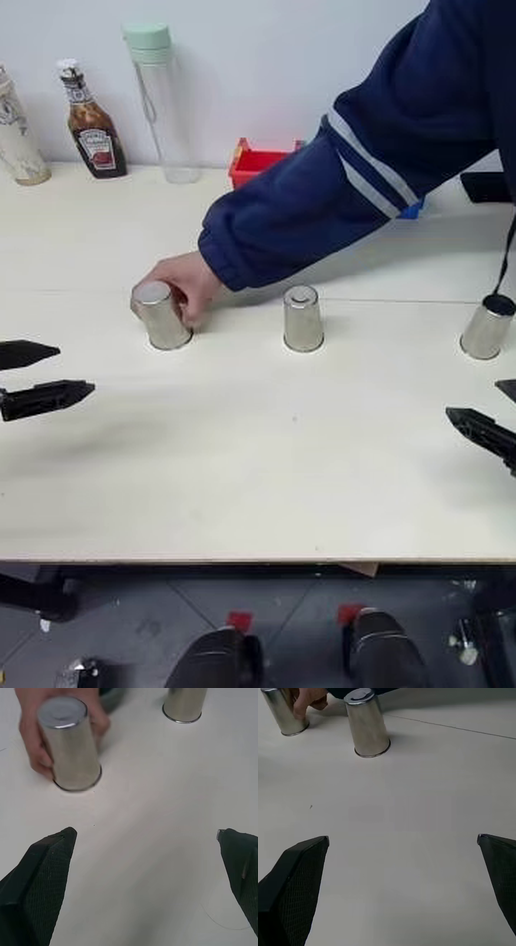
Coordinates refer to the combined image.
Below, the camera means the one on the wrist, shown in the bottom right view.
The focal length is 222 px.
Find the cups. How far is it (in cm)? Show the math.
Pixel: (367, 722)
Opposite edges: (350, 727), (382, 718)
Size in pixels = √((382 − 350)² + (727 − 718)²) = 33 px
Real size ≈ 4.8 cm
Distance = focal length × real size / size in pixels = 222 × 4.8 / 33 = 32.3 cm
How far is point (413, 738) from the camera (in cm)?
35.0
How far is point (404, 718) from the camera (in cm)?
38.5
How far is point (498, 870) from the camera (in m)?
0.086
